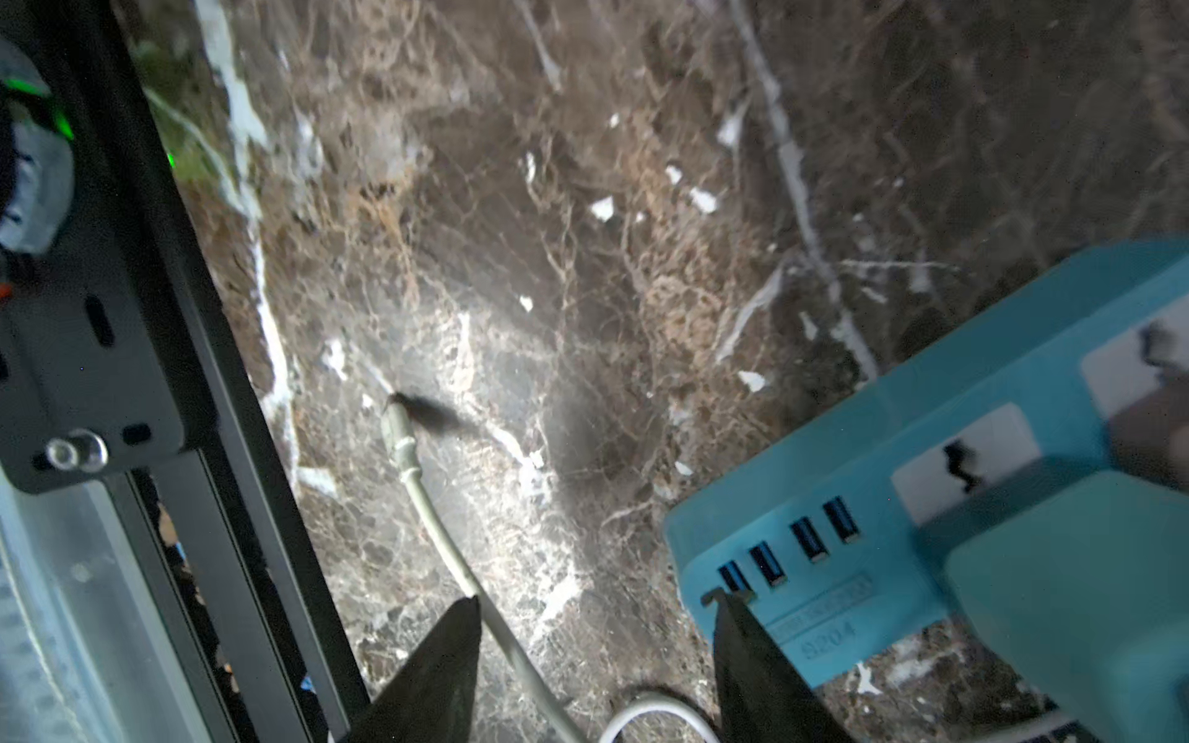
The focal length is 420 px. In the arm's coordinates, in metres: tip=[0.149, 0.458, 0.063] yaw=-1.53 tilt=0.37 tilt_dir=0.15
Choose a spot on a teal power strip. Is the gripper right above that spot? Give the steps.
Teal power strip: pixel (799, 532)
Spot straight below the gripper: (597, 524)
Offset right in the picture ≈ 0.054 m
Offset up in the picture ≈ 0.013 m
Picture right, in the arm's axes = (cos(yaw), sin(yaw)) = (cos(-1.53), sin(-1.53)) = (0.041, -0.999)
Picture up, in the arm's axes = (-sin(yaw), cos(yaw)) = (0.999, 0.041)
Move = offset right × picture right + offset up × picture up = 0.054 × (0.041, -0.999) + 0.013 × (0.999, 0.041) = (0.015, -0.053) m
Target = tip + move = (0.149, 0.458) + (0.015, -0.053) = (0.164, 0.405) m
Distance to move = √(0.015² + (-0.053)²) = 0.055 m
Lined up (within 0.02 m)? 0.055 ≥ 0.02, so no
